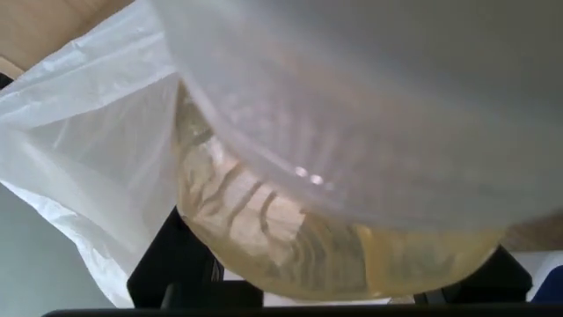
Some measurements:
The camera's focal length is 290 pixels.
Query: Depth to the point at (551, 273), please. Measure in inches.
Result: 6 inches
Query: Depth to the point at (38, 121), please. Measure in inches.
Result: 6 inches
Query: Depth to the point at (35, 33), please. Measure in inches.
Result: 16 inches
Query: Depth to the point at (103, 29), please. Measure in inches.
Result: 6 inches
Query: Depth to the point at (77, 48), please. Measure in inches.
Result: 6 inches
Query: Depth to the point at (28, 50), please. Measure in inches.
Result: 17 inches
Query: How far off is the point at (25, 91) from whoever took this picture? Measure in inches.
Result: 6 inches
